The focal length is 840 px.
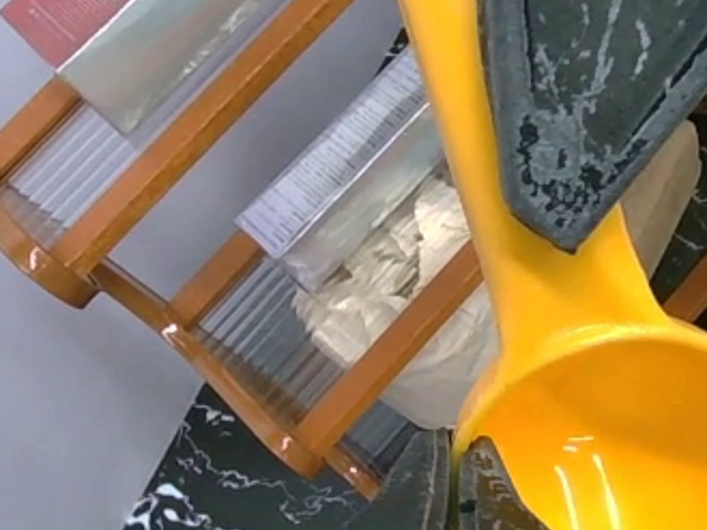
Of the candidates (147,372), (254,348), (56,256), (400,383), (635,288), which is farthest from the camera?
(147,372)

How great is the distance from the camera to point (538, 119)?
4.19 inches

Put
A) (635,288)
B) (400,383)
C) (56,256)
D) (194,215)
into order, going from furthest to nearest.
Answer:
1. (194,215)
2. (400,383)
3. (56,256)
4. (635,288)

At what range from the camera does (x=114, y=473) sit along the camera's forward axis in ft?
2.033

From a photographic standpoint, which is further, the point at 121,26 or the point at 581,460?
the point at 121,26

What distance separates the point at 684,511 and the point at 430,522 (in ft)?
0.234

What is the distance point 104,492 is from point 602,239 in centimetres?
56.3

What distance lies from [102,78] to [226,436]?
0.354m

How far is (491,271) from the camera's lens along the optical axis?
0.421 ft

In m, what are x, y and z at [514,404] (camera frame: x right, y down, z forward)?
(0.027, 0.024, 0.138)

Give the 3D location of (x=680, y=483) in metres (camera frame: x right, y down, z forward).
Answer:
(0.061, 0.041, 0.147)

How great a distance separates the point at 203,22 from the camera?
34.6 centimetres

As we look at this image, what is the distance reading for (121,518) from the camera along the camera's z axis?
0.631 meters

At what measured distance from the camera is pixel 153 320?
438 millimetres

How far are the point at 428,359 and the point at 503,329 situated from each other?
0.300m

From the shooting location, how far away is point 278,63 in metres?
0.337

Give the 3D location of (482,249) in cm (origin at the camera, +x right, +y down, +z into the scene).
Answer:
(2.0, -0.2, 12.9)

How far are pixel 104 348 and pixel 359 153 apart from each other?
0.855 ft

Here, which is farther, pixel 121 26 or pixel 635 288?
pixel 121 26

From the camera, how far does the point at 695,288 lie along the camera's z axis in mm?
493

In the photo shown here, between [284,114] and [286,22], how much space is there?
0.311 m

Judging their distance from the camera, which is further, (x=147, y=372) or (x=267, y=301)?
(x=147, y=372)

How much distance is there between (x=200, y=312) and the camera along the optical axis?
483 millimetres
